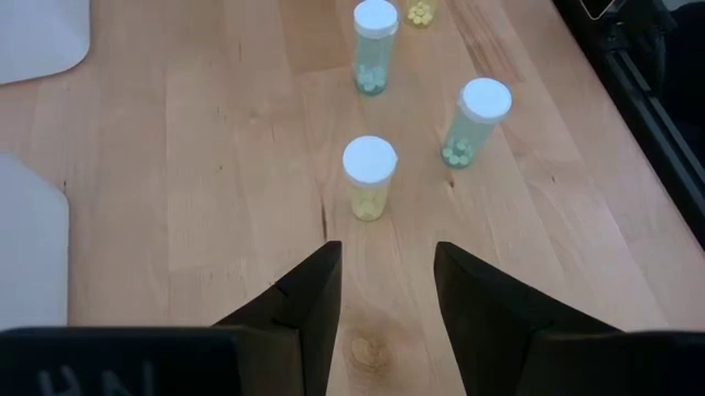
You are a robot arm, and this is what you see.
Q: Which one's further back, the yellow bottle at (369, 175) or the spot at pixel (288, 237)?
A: The spot at pixel (288, 237).
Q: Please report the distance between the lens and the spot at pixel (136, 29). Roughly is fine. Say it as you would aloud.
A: Three hundred two millimetres.
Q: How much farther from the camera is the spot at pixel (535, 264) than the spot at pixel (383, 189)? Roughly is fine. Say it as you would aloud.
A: Thirty millimetres.
